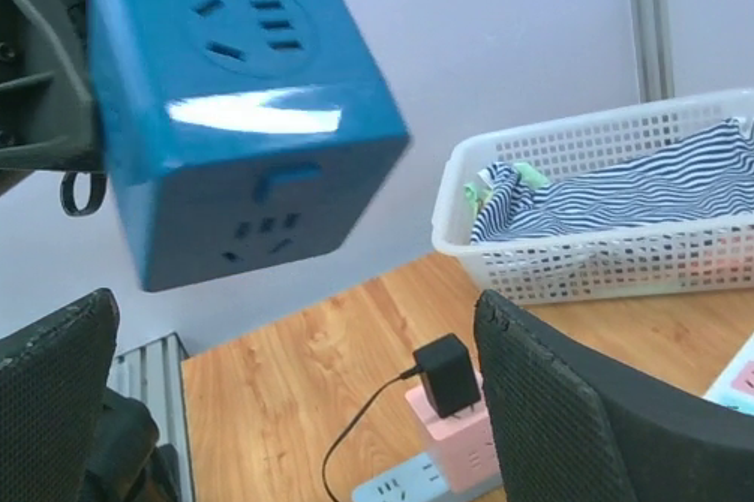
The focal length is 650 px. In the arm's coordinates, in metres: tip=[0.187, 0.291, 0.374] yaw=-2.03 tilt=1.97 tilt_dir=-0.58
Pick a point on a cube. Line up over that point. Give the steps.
Cube: at (245, 105)
Spot straight below the gripper: (293, 305)
Error right in the image ≈ 0.004 m
Error up in the image ≈ 0.005 m
Image right, in the arm's axes = (cos(yaw), sin(yaw)) = (cos(-2.03), sin(-2.03)) = (-0.443, -0.896)
Image up, in the arm's axes = (-sin(yaw), cos(yaw)) = (0.896, -0.443)
Move = error right · image right + error up · image up = 0.004 · (-0.443, -0.896) + 0.005 · (0.896, -0.443) = (0.003, -0.006) m
Target = tip + move = (0.187, 0.291) + (0.003, -0.006) = (0.190, 0.285) m
Length of the move = √(0.003² + (-0.006)²) = 0.007 m
Lined up before moving (within 0.02 m)? 0.007 < 0.02, so yes
